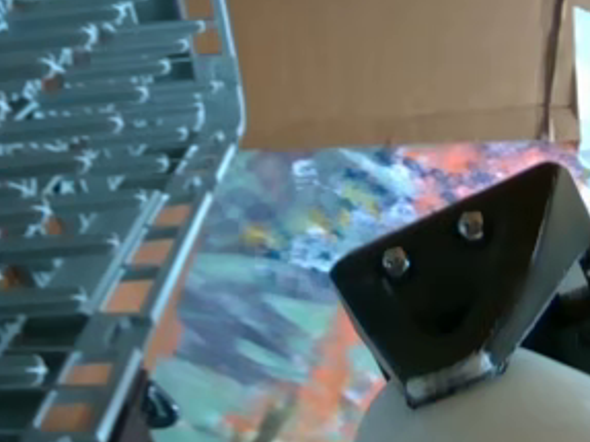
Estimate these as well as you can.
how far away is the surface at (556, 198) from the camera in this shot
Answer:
144mm
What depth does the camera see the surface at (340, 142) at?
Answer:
863mm
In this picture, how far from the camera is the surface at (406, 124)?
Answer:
842mm
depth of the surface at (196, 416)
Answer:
1211mm
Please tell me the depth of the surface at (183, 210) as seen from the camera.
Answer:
546mm
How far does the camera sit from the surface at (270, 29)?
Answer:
794mm
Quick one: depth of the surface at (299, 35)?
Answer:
793mm
